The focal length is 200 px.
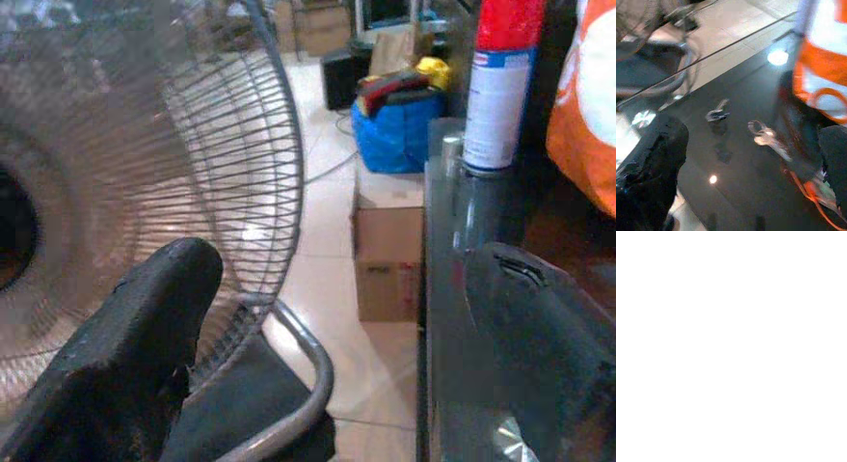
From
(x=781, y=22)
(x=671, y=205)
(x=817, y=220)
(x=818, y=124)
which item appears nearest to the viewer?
(x=671, y=205)

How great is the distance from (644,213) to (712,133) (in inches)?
8.65

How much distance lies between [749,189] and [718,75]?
0.201 m

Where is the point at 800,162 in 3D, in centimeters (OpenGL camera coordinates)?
(8.7, -5.9, -24.7)

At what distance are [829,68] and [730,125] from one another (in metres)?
0.148

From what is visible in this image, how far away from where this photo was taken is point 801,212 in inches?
8.58

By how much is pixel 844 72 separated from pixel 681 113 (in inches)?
8.95

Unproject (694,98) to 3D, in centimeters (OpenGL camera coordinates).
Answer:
(-6.0, 2.8, -32.5)

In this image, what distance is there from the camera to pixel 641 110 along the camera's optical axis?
31.2cm

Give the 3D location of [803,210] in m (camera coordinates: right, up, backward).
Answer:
(0.080, -0.105, -0.218)

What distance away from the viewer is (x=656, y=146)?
73 millimetres

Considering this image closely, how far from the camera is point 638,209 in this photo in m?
0.062

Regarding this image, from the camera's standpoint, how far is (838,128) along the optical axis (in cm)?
8.9

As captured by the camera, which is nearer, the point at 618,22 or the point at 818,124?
the point at 818,124

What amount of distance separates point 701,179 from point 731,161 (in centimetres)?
4.4

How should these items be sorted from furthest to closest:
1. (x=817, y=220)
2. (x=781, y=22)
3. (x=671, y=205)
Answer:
(x=781, y=22) → (x=817, y=220) → (x=671, y=205)

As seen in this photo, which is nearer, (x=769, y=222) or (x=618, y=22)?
(x=769, y=222)

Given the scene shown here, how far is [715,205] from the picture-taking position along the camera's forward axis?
0.762 ft

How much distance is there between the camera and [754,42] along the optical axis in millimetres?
397

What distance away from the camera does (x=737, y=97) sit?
0.318 m

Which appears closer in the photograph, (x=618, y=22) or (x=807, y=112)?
(x=807, y=112)

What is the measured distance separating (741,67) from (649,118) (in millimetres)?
176

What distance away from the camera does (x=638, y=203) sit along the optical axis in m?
0.062
